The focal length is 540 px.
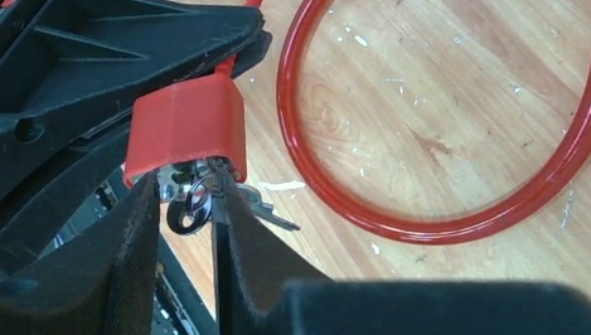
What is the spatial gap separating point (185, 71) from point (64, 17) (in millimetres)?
59

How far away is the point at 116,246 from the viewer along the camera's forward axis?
9.2 centimetres

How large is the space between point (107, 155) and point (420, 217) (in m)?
0.20

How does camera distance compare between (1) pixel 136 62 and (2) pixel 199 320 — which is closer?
(1) pixel 136 62

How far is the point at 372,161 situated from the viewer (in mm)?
337

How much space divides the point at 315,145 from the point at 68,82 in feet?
0.65

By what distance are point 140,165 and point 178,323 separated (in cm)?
30.8

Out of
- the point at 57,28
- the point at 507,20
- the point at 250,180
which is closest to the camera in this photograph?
the point at 57,28

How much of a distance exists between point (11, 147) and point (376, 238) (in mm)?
235

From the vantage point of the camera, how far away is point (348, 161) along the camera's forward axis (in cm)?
34.4

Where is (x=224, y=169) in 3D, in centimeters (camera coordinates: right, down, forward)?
(-2.0, 0.0, 14.9)

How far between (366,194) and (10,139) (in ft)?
0.75

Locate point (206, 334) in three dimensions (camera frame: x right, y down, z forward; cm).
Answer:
(-7.0, 12.8, 42.4)

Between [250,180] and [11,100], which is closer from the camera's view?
[11,100]

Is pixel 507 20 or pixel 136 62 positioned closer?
pixel 136 62

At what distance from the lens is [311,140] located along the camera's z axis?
1.158 feet

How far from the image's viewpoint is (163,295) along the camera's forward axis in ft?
1.42

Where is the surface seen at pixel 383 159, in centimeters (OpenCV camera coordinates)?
(5.1, -0.6, 33.5)

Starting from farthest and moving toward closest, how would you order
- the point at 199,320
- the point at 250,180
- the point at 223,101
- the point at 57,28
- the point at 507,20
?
1. the point at 199,320
2. the point at 250,180
3. the point at 507,20
4. the point at 57,28
5. the point at 223,101

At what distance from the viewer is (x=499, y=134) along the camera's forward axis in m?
0.31

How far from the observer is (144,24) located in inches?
7.30

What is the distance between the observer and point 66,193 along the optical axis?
0.583 feet

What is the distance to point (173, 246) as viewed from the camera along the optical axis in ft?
1.36
